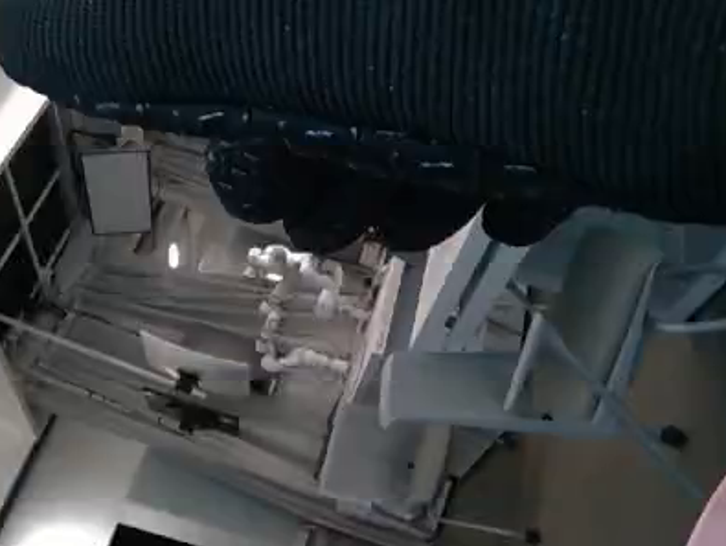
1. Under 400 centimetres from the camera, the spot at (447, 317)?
yes
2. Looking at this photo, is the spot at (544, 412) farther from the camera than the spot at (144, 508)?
no
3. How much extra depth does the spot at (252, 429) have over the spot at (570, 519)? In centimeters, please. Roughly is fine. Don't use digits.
one hundred seventy-two centimetres
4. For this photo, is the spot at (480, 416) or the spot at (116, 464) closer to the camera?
the spot at (480, 416)
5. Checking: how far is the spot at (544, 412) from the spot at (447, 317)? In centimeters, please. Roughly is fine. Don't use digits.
thirty-five centimetres
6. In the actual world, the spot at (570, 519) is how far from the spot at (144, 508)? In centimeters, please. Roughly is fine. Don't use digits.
two hundred fifty-seven centimetres
